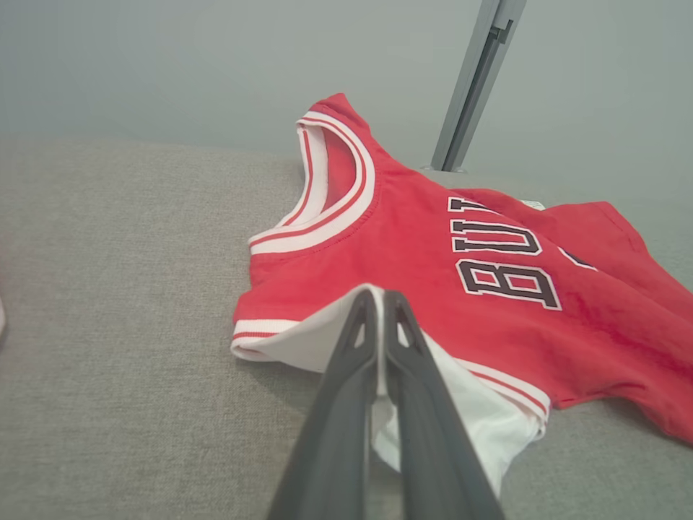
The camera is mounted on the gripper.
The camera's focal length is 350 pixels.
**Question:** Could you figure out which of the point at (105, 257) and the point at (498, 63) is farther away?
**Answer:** The point at (498, 63) is the farther one.

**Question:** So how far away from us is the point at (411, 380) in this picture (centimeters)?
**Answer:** Close to 7.2 centimetres.

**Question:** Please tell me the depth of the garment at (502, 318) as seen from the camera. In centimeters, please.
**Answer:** It's roughly 19.8 centimetres from the lens.

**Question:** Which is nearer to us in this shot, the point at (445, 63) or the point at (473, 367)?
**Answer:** The point at (473, 367) is closer to the camera.

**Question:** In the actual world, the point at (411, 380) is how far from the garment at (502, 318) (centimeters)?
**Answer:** ~14.9 centimetres

